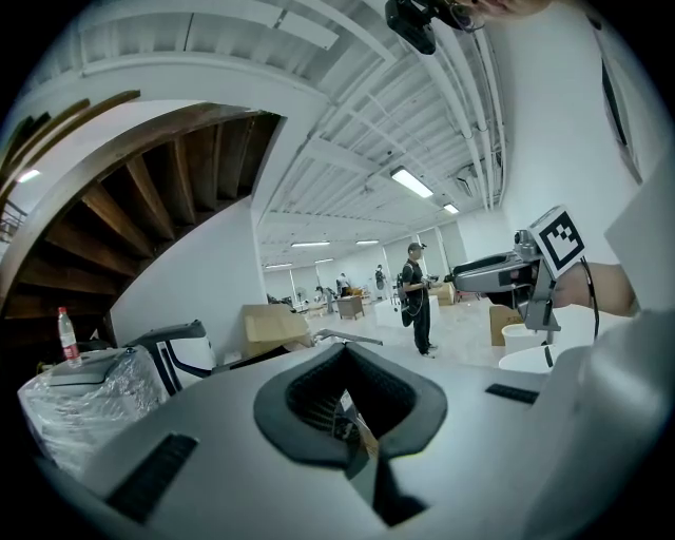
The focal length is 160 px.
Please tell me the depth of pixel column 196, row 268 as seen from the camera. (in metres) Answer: roughly 1.362 metres
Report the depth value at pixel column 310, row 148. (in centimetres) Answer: roughly 121.5 centimetres
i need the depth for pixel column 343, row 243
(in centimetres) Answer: roughly 501.5 centimetres
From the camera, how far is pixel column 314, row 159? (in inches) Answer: roughly 64.5 inches
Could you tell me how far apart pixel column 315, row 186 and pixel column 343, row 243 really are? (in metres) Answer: roughly 2.894 metres
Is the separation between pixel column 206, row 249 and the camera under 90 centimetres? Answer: no
